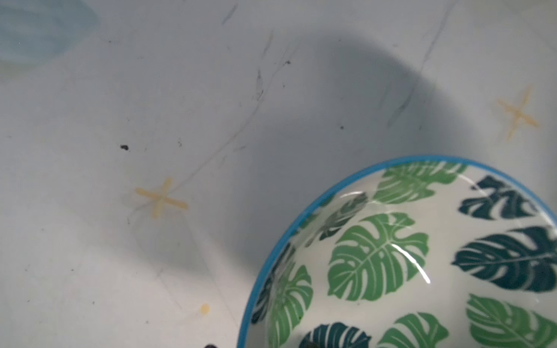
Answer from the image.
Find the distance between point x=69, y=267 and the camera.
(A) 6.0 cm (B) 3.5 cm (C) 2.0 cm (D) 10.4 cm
(D)
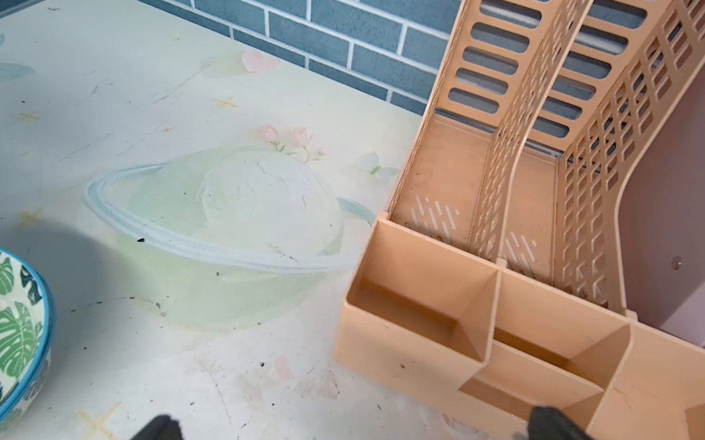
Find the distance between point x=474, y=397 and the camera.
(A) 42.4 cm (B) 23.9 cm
(B)
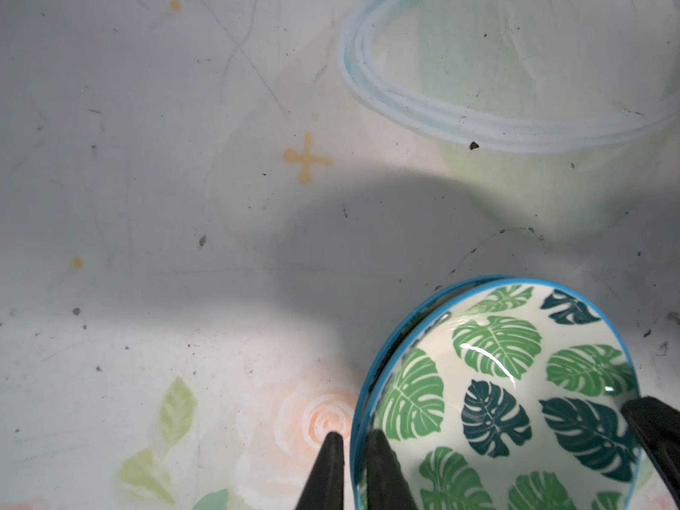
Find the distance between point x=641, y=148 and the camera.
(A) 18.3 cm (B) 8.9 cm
(A)
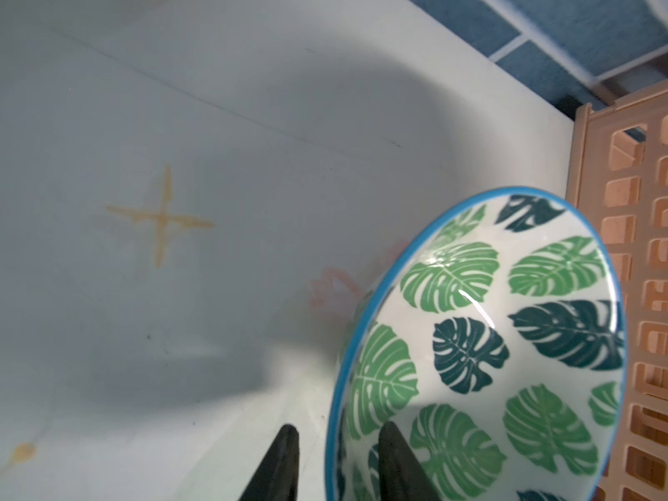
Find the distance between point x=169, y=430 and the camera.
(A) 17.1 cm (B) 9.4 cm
(B)
